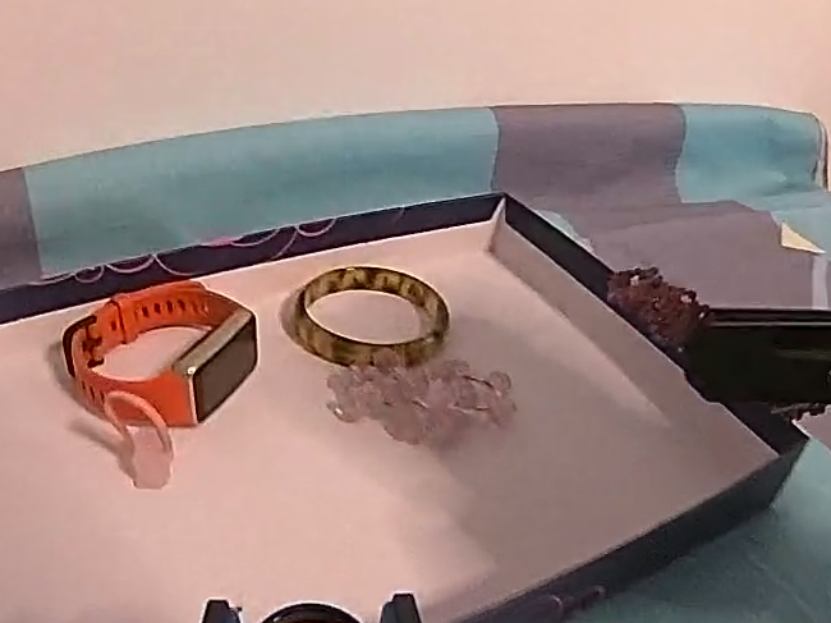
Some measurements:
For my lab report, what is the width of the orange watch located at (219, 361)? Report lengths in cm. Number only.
6.5

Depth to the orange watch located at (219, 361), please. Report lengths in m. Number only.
0.260

